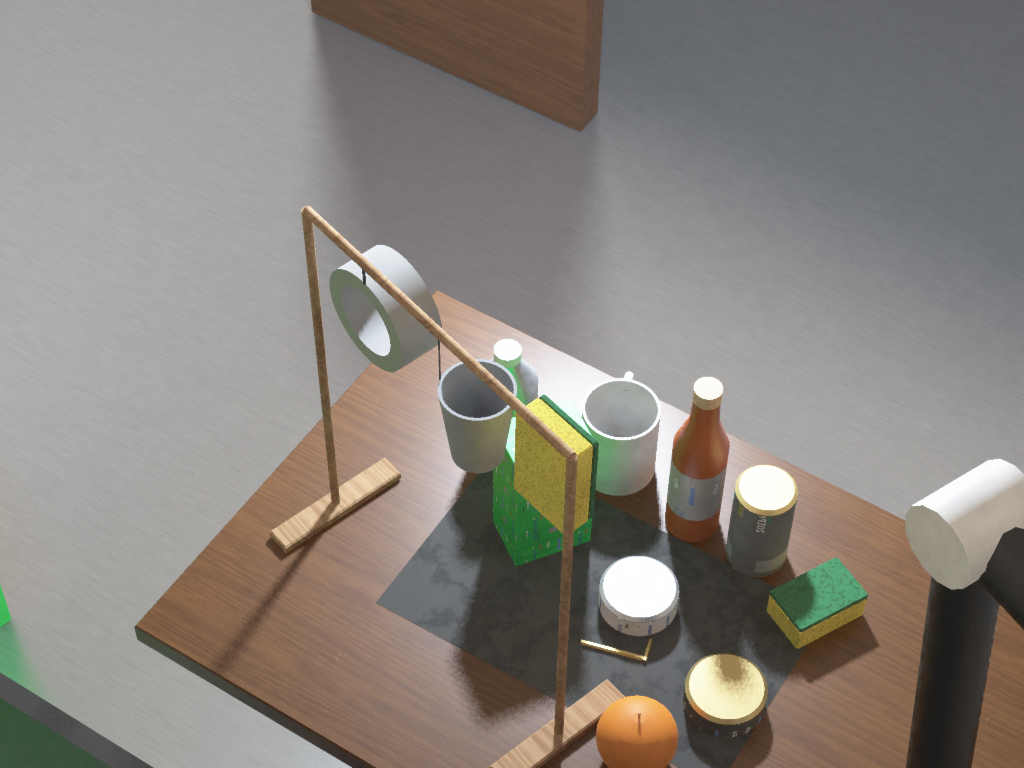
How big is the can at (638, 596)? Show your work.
Physical span ≈ 8.7 cm
Edges: (638, 556), (638, 635)
Span in the image = 635 - 556 = 79 px
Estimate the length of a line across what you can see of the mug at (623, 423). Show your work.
Physical span ≈ 12.9 cm
Edges: (614, 379), (637, 491)
Span in the image = √((637 - 614)² + (491 - 379)²) = 114 px
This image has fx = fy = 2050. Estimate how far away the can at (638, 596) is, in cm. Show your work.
Depth = focal length · physical span / span in the image = 2050 · 8.7 / 79 = 225.8 cm
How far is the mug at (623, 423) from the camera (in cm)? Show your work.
Depth = focal length · physical span / span in the image = 2050 · 12.9 / 114 = 232.0 cm
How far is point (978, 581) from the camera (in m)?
1.582
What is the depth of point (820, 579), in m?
2.182
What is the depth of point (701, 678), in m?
2.109
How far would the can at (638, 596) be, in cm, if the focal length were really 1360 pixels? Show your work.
Depth = focal length · physical span / span in the image = 1360 · 8.7 / 79 = 149.8 cm
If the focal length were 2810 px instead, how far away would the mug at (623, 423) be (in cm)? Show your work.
Depth = focal length · physical span / span in the image = 2810 · 12.9 / 114 = 318.0 cm
